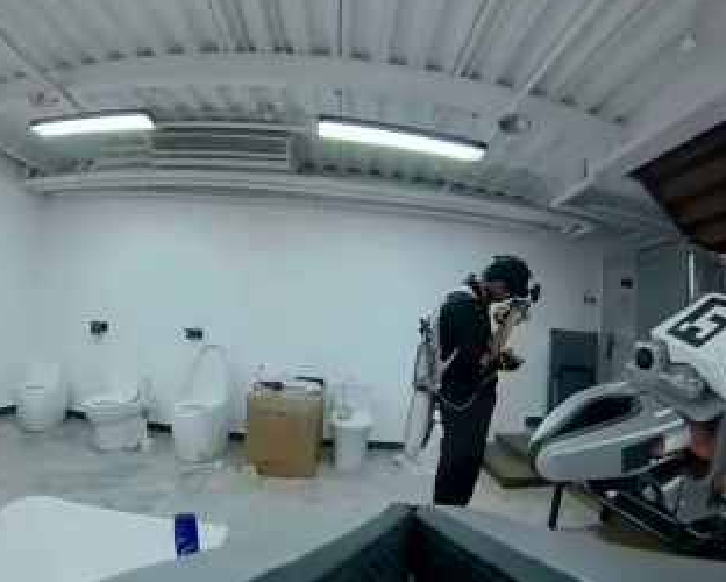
Which of the two, pixel 496,429 or pixel 285,501, is further from the camera?
Options: pixel 285,501 | pixel 496,429
-> pixel 496,429
Looking at this photo, what's the depth of pixel 615,203?
Options: 3.11 m | 6.80 m | 14.84 m
-> 3.11 m
pixel 450,185 or pixel 347,38 nearer to camera
Options: pixel 450,185 | pixel 347,38
-> pixel 347,38
What is the depth value of pixel 89,455?
Options: 2.48 m | 3.57 m
-> 2.48 m
Need depth of pixel 501,145 from the camera.
Options: 2.94 m | 5.69 m
-> 2.94 m
Can you measure pixel 450,185 to pixel 615,203?
Options: 0.41 m | 0.85 m | 1.77 m
-> 1.77 m
How far does pixel 347,38 sit from pixel 501,145?
Options: 1.64 m | 1.08 m
-> 1.64 m
